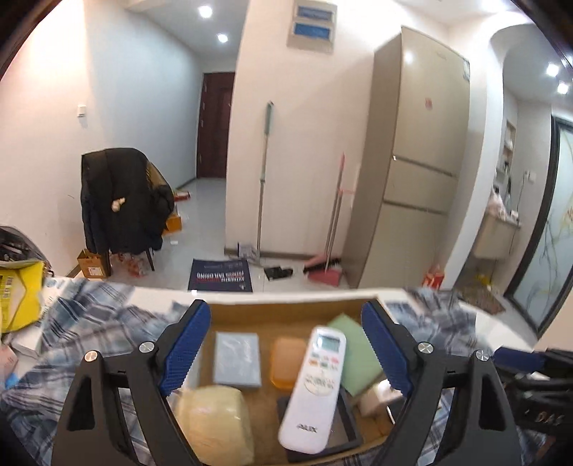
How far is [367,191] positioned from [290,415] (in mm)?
1357

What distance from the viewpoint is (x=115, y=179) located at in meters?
0.94

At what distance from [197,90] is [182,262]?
3323 mm

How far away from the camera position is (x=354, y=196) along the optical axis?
60.63 inches

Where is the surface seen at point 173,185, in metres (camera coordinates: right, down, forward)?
(-1.759, -0.885, 3.050)

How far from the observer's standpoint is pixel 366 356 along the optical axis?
0.21 metres

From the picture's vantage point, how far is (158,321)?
0.23 metres

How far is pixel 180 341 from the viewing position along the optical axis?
7.2 centimetres

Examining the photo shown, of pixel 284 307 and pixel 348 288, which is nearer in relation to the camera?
pixel 284 307

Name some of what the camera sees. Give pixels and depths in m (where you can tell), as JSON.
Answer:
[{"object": "box", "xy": [250, 311], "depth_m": 0.250}, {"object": "yellow bag", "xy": [18, 297]}, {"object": "white remote control", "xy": [315, 390], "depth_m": 0.164}, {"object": "grey-blue pack", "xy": [237, 358], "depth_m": 0.198}, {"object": "tall fridge", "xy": [418, 161], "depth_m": 0.965}, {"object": "black coat", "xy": [121, 201], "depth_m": 0.978}]

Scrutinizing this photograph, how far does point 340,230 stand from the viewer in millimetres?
1669

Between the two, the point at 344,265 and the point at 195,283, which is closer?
the point at 195,283

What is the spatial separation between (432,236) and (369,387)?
1312 millimetres

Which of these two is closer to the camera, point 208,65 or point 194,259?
point 194,259

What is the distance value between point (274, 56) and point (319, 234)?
1.37 metres

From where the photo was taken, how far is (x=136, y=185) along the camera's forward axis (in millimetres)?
1012

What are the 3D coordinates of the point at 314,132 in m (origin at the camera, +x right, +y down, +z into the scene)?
(0.189, -0.741, 1.347)

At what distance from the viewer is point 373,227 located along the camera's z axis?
119.4cm
